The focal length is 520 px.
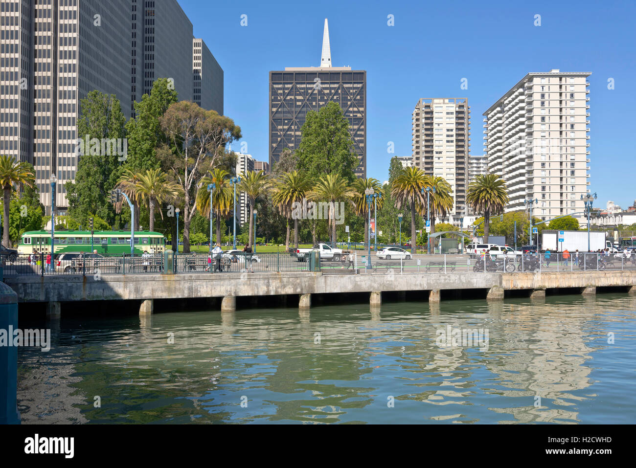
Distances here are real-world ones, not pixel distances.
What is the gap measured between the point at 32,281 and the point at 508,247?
5157 centimetres

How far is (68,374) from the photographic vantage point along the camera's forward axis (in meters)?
15.8

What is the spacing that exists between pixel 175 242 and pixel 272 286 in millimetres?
51066

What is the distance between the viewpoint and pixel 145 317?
2812cm

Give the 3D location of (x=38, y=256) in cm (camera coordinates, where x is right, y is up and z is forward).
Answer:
(-2263, -183, 4200)

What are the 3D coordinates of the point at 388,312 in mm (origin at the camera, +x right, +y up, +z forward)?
(4157, -4632, 30453)

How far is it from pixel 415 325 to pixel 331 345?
6.36m

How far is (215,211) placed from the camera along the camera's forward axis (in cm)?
7331

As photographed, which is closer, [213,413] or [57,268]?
[213,413]

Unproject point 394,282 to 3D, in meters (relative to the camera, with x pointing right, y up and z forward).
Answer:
(4.79, -3.06, 32.41)

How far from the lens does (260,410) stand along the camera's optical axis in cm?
1218

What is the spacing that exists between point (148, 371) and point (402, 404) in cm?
824

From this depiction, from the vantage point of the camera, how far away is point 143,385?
14484mm

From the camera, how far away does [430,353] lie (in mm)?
18672

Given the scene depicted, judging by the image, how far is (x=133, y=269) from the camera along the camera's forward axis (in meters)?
28.7

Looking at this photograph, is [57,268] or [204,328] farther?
[57,268]

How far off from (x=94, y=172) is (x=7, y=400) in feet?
265

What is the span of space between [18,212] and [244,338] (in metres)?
71.6

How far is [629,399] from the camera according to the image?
12.9 metres

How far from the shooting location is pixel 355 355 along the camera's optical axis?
61.3 feet
